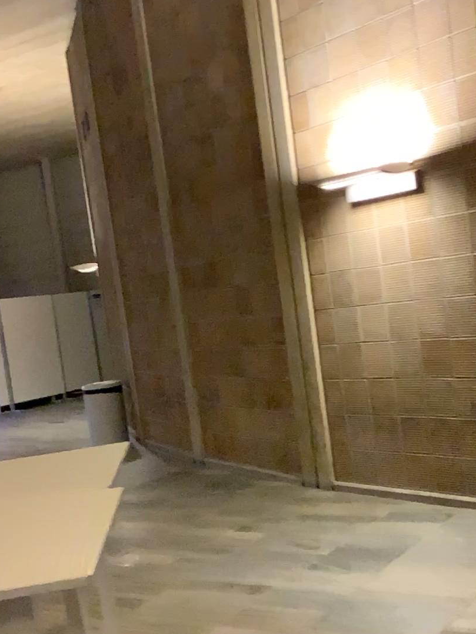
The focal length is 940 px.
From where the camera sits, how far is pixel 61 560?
1313 millimetres

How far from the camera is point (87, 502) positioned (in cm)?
164

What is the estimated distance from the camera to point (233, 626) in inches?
166

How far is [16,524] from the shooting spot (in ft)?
5.08

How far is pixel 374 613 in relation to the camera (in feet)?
13.6
